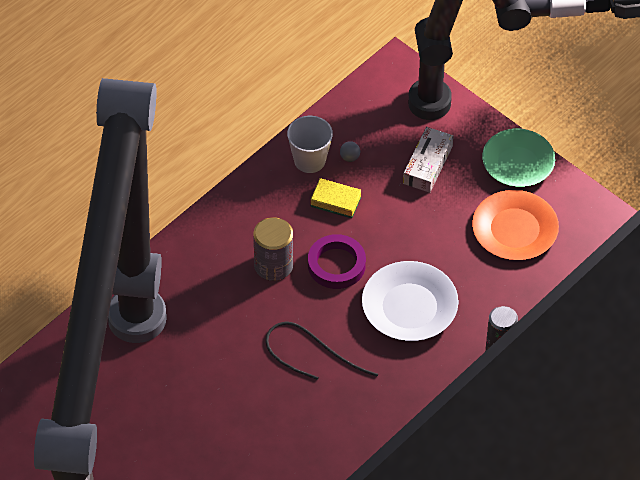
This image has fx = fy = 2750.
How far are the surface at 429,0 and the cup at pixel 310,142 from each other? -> 129cm
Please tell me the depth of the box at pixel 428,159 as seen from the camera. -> 532cm
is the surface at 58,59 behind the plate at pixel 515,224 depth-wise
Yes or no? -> yes
